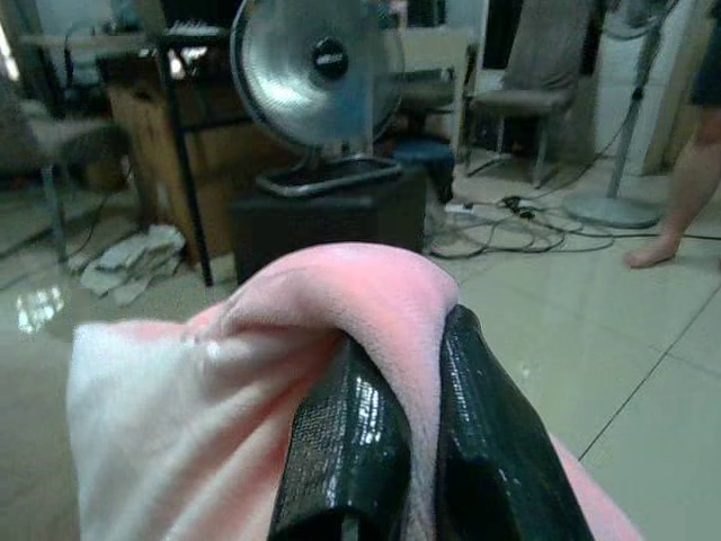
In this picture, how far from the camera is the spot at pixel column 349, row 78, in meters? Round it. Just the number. 1.12
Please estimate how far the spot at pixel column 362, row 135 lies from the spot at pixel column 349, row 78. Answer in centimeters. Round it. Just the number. 14
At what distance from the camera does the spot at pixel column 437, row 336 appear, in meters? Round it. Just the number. 0.07
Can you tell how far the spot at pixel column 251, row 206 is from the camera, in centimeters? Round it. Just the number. 111
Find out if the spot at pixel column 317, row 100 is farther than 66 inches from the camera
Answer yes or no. No
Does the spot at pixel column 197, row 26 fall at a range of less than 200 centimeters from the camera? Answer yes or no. Yes
